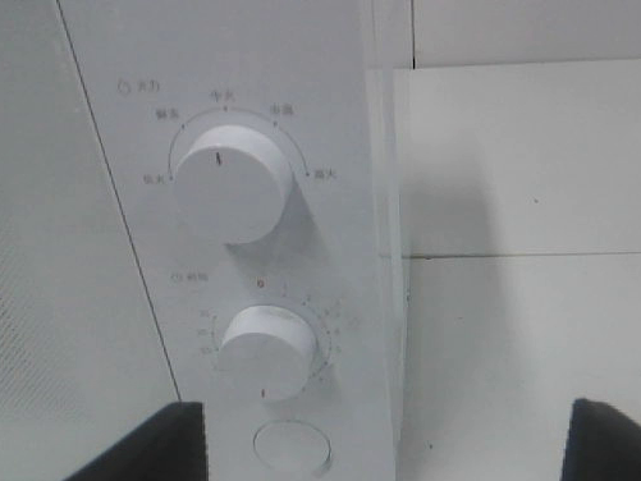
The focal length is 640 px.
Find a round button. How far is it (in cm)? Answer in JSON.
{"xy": [291, 445], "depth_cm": 29.9}
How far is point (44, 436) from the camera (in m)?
0.308
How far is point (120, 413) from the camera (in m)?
0.296
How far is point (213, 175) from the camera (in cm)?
20.9
